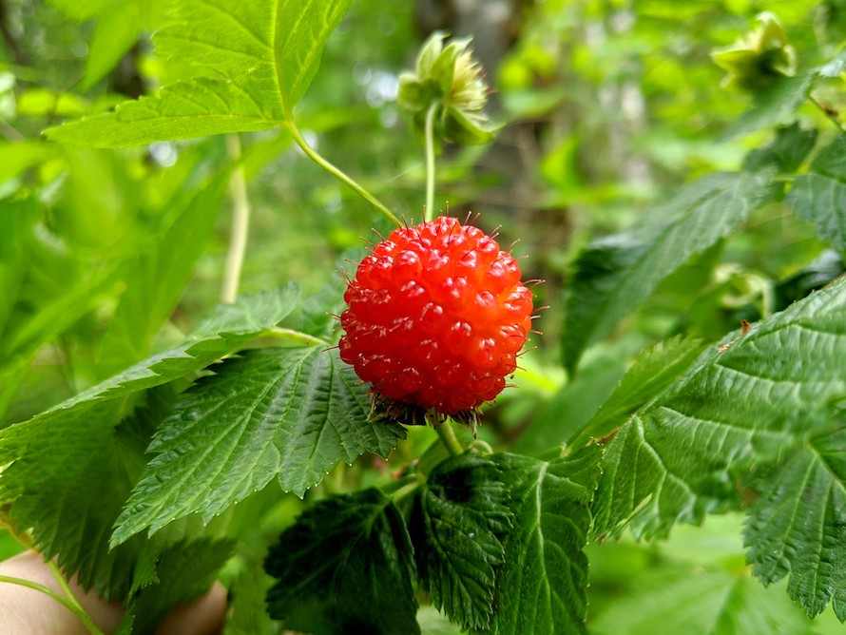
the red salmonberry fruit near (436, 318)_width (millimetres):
18
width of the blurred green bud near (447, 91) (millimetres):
14
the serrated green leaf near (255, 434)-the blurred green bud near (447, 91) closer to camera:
serrated green leaf
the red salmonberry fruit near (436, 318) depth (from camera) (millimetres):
75
